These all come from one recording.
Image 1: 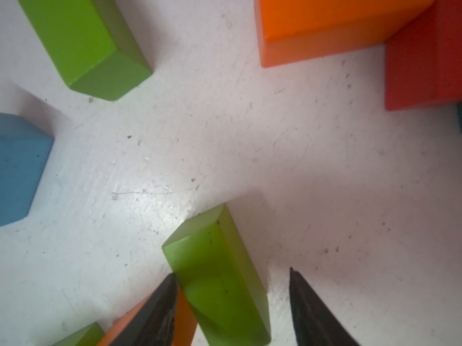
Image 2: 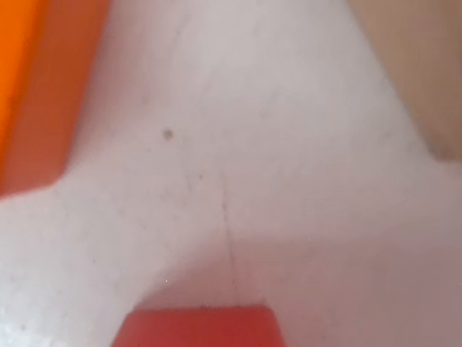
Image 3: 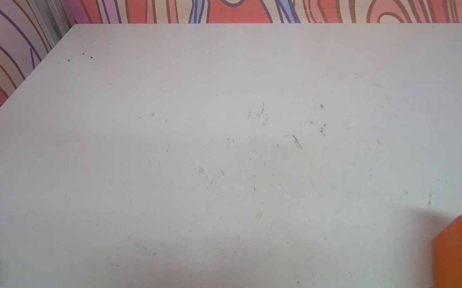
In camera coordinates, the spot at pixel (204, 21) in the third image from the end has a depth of 10cm.
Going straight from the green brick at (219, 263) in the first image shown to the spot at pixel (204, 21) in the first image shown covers 11cm.
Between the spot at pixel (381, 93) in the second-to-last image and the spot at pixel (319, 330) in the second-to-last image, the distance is 4cm.
